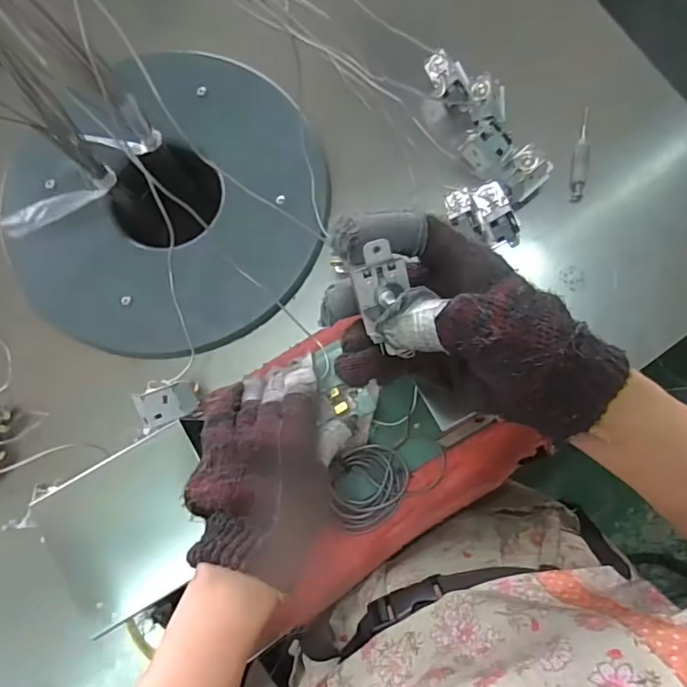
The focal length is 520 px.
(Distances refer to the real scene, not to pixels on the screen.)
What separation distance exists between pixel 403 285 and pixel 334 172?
11.63 inches

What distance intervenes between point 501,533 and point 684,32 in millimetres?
903

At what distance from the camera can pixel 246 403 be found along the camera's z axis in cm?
41.3

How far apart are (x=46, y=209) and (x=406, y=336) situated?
406 mm

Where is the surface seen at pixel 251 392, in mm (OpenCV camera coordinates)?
(-73, 40, 426)

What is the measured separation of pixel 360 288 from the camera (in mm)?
279

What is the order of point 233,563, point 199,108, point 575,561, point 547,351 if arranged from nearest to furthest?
1. point 547,351
2. point 233,563
3. point 575,561
4. point 199,108

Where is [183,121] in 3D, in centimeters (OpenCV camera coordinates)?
(-15.9, -22.5, 55.3)

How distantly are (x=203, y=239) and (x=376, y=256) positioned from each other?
30.0cm

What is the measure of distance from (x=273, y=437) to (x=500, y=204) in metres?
0.267

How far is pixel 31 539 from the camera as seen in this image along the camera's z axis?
70.1cm

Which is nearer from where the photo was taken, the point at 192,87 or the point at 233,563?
the point at 233,563

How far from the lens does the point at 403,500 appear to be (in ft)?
1.487

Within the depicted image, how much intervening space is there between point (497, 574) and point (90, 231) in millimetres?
484

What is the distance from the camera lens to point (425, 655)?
300 millimetres

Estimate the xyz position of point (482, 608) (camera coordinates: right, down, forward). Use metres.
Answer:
(0.082, 0.157, 0.293)

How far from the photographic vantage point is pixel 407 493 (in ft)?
1.492

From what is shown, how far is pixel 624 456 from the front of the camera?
0.293 m

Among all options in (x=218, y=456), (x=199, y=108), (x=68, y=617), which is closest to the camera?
(x=218, y=456)

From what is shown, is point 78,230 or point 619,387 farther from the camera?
point 78,230

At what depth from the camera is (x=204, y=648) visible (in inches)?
12.29

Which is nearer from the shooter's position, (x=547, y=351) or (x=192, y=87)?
(x=547, y=351)

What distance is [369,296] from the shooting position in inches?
11.01
